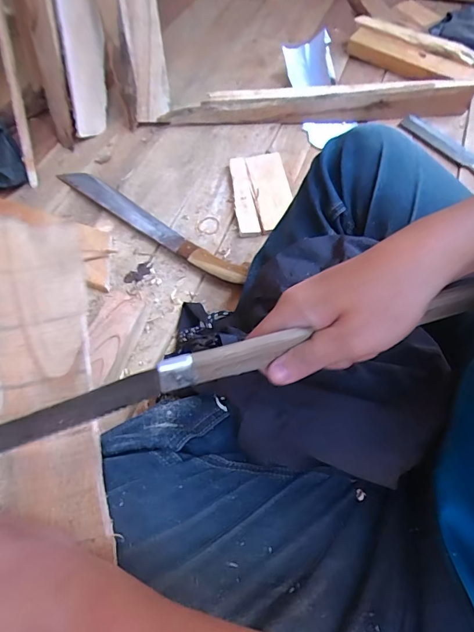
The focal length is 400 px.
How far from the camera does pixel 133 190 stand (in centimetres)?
71.2

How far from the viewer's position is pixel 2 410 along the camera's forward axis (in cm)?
26.2

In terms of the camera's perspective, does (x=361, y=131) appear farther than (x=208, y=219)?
No

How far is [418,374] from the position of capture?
0.307 metres

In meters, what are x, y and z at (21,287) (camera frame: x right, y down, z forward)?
(-0.175, -0.023, 0.322)

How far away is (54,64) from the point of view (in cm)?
70.9

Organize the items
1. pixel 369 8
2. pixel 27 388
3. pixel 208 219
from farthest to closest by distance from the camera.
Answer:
pixel 369 8 → pixel 208 219 → pixel 27 388

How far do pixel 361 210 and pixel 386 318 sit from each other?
0.714ft

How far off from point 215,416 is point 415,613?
0.174m

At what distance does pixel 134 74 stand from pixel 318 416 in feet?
2.437

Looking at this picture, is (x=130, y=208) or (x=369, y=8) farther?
(x=369, y=8)

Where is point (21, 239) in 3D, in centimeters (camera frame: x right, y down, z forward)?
(-19.0, -6.8, 35.0)

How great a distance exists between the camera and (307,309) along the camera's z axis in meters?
0.236

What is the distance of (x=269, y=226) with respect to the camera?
648 mm

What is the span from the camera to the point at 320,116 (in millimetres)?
785

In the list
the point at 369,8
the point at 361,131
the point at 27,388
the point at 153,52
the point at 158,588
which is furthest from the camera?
the point at 369,8

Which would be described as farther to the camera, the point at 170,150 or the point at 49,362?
the point at 170,150

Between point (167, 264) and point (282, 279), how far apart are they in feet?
0.974

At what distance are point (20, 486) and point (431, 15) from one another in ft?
4.122

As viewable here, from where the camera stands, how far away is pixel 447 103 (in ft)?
2.539

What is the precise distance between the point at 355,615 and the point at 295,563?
0.046 metres

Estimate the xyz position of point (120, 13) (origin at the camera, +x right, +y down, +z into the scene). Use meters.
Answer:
(-0.190, -0.494, 0.646)

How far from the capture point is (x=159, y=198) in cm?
69.2
